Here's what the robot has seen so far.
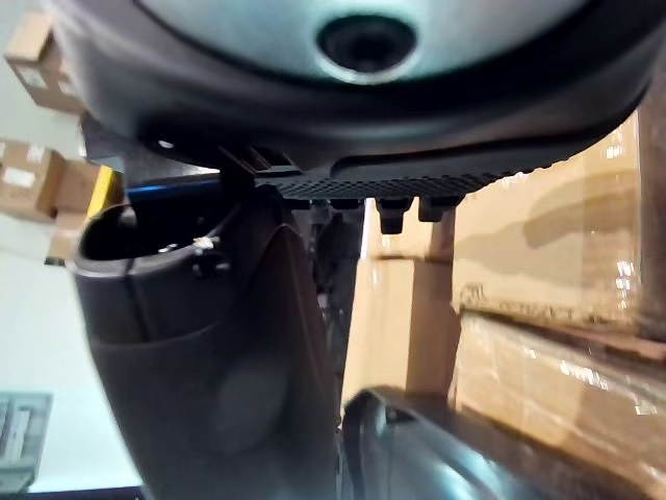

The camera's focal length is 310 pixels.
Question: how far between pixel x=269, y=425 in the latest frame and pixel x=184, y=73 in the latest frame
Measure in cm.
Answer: 6.2 cm

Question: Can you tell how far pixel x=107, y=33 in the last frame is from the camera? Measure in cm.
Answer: 4.1 cm

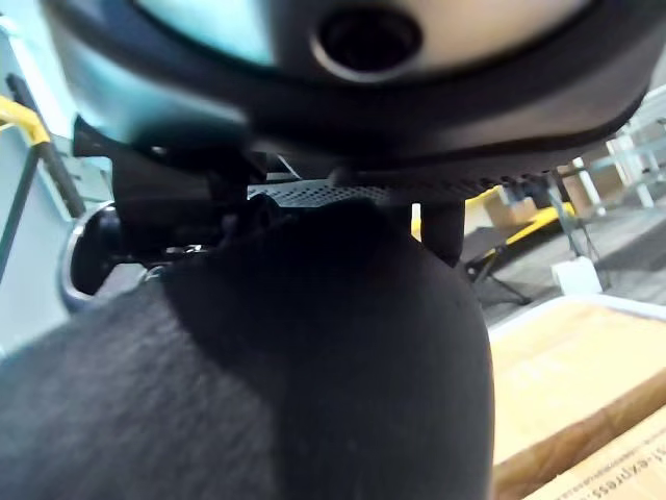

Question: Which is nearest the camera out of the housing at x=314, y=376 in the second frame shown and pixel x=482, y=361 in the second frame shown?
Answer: the housing at x=314, y=376 in the second frame shown

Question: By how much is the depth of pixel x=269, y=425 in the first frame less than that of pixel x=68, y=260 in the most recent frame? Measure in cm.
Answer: 2.6 cm

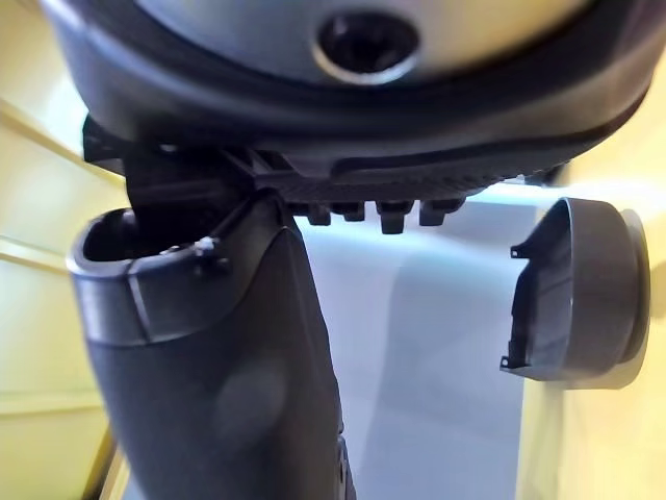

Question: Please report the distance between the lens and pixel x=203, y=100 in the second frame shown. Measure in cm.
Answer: 4.7 cm

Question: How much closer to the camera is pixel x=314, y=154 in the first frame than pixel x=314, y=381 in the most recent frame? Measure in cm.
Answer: 2.2 cm

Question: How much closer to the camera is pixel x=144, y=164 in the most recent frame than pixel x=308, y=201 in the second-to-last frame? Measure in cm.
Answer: 3.2 cm

